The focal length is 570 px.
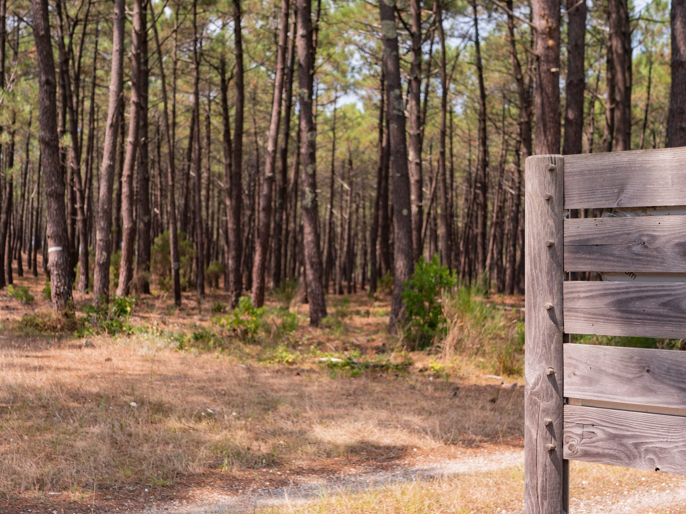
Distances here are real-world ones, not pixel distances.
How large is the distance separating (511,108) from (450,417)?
20383 mm

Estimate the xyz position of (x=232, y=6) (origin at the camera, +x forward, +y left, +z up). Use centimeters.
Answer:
(1638, 318, 720)

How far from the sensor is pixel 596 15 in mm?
16375

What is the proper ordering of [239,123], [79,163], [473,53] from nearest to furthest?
[239,123]
[79,163]
[473,53]

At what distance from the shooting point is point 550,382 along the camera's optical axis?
2328mm

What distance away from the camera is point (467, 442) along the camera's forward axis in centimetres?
518

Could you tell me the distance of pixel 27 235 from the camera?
39.3 meters

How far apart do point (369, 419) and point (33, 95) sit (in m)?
13.1

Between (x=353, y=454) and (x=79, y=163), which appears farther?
(x=79, y=163)

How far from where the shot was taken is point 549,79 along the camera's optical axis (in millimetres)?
7085

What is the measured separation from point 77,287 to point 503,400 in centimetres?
1306

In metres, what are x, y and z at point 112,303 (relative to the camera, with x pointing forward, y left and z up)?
(10.24, 4.20, -0.85)

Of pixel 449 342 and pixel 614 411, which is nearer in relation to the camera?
pixel 614 411

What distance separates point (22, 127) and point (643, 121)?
1928 cm

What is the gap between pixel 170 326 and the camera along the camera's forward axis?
10031 mm

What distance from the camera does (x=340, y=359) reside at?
8.19 meters

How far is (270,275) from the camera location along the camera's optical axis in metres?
27.3

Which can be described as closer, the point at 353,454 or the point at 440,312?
the point at 353,454

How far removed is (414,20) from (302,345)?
26.5 feet

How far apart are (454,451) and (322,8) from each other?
47.3 feet

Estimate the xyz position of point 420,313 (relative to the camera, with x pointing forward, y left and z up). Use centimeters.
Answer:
(895, -121, -89)

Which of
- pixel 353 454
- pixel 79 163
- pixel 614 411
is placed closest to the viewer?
pixel 614 411

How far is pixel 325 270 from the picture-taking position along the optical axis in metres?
27.6
